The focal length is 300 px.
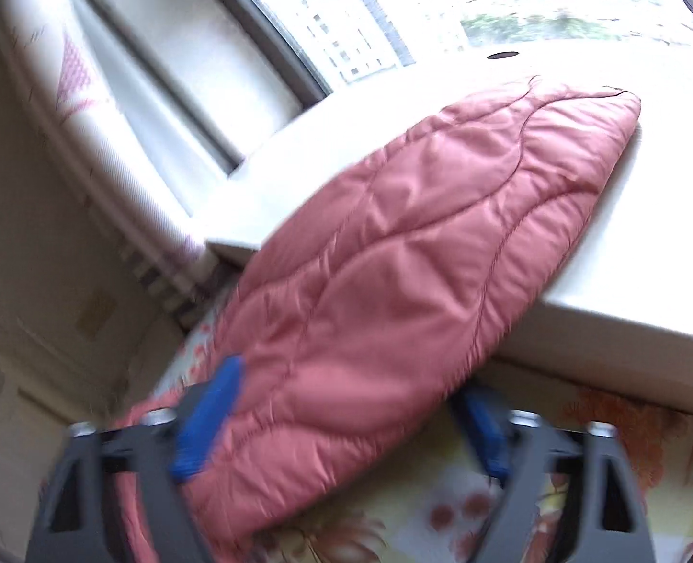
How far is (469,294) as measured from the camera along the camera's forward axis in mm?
76

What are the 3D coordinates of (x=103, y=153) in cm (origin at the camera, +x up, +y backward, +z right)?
(14.6, -22.4, -27.3)

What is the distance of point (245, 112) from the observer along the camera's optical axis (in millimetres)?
525

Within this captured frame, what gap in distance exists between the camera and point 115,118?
221mm

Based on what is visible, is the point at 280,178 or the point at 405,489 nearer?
the point at 405,489

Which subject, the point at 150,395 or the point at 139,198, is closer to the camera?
the point at 139,198

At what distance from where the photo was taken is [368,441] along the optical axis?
0.261 ft

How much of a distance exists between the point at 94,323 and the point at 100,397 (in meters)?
0.28

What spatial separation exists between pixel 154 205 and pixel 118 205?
0.06m

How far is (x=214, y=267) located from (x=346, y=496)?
0.32 m

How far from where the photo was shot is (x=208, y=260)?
0.35 metres

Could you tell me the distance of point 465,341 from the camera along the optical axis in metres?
0.07

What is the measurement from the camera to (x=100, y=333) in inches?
29.53

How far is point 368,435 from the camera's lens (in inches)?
3.14

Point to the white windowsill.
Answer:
(626, 300)

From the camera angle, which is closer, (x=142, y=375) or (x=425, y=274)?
(x=425, y=274)

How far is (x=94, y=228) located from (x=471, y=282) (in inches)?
42.67

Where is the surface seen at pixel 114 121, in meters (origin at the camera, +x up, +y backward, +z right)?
(0.183, -0.219, -0.263)
